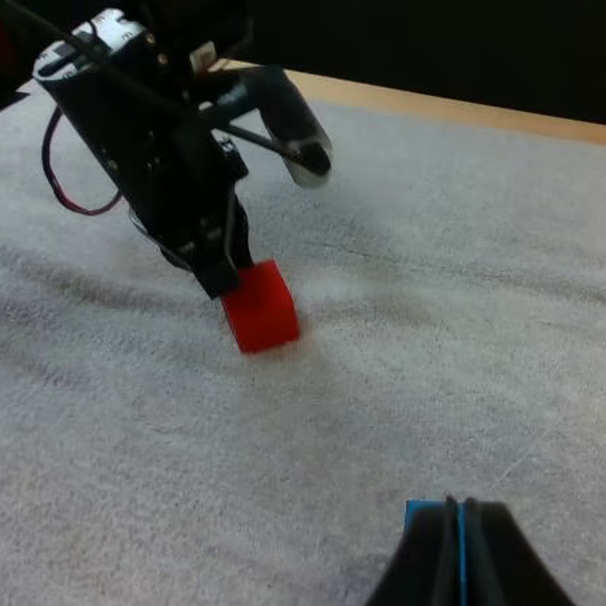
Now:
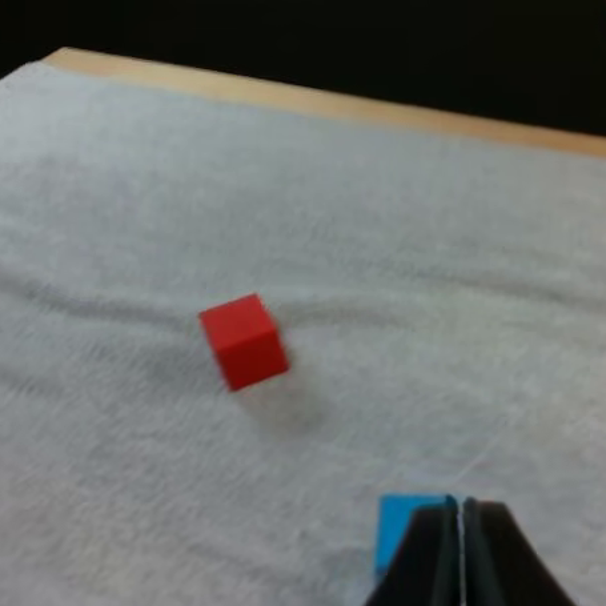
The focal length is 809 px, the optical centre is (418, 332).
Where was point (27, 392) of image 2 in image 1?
[54, 383]
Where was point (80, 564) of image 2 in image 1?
[97, 561]
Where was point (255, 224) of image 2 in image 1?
[290, 218]
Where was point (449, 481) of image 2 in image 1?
[481, 488]
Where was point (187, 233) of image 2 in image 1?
hidden
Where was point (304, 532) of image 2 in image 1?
[327, 536]
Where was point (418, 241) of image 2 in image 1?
[457, 237]
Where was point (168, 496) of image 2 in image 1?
[190, 493]
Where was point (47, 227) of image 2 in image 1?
[83, 217]
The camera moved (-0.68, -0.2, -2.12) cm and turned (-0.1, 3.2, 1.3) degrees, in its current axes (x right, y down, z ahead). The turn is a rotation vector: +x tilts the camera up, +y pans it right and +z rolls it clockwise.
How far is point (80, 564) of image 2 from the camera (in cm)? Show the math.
In image 1: (97, 561)
Lens distortion: small
Without the rotation = (97, 561) rotated by (0.1, -3.2, -1.3) degrees = (49, 573)
Parallax in x = 49 - 80 = -31 px
Pixels from centre = 49 - 418 = -369 px
Depth = (focal length * move right - pixels from centre * move ahead) / parallax = (809 * (-0.68) - (-369) * (-2.12)) / (-31) = (-550.12 - 782.28) / (-31) = -1332.4 / (-31) = 43.0 cm
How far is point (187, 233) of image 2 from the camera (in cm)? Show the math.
In image 1: hidden, so can't triangulate
Estimated depth ~ 62.4 cm
